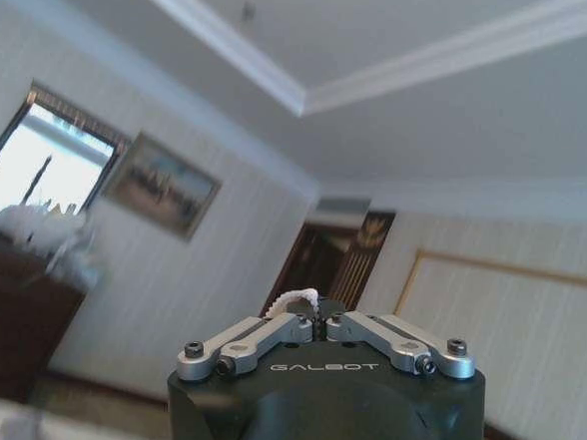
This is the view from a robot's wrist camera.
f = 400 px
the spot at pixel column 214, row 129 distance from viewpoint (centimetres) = 351
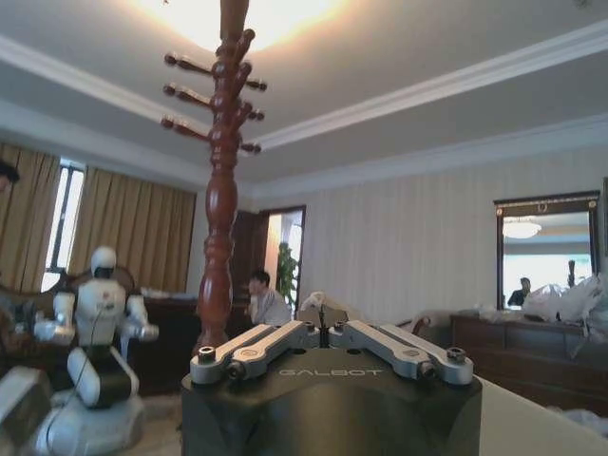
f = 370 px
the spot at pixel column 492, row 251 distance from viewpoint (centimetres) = 332
